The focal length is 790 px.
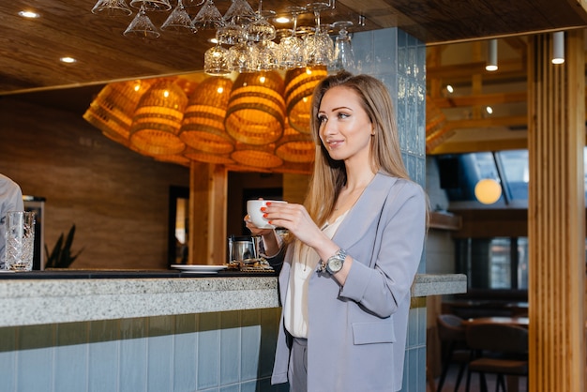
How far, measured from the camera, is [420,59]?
3980 mm

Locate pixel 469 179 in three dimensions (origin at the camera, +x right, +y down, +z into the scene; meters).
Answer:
(2.79, -0.26, 12.49)

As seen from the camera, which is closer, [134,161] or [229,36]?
[229,36]

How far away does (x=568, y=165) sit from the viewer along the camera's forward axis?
6.02 meters

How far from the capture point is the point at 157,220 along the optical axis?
11914 millimetres

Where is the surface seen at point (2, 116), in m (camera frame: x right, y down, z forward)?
(-3.46, -0.94, 9.37)

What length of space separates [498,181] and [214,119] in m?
8.38

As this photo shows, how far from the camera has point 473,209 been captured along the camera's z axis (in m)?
12.7

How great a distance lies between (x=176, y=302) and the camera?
6.73 feet

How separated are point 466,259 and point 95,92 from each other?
659cm

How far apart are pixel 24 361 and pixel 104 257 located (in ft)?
29.5

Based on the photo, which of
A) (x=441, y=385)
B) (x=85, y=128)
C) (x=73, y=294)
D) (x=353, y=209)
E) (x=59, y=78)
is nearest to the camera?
(x=73, y=294)

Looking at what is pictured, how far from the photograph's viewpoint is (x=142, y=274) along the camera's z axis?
8.23 feet

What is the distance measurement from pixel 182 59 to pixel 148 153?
1.37 m

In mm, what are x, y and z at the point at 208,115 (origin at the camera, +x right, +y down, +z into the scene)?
(-577, -545, 5355)

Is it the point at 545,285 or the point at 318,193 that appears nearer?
the point at 318,193

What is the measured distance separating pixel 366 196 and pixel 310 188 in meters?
0.32

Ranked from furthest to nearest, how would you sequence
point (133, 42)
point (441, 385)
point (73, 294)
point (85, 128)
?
1. point (85, 128)
2. point (441, 385)
3. point (133, 42)
4. point (73, 294)

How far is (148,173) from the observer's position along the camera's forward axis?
11.8 metres

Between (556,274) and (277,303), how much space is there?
412 cm

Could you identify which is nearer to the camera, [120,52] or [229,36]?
[229,36]

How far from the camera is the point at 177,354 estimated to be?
8.11 feet

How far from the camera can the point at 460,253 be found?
41.0 ft
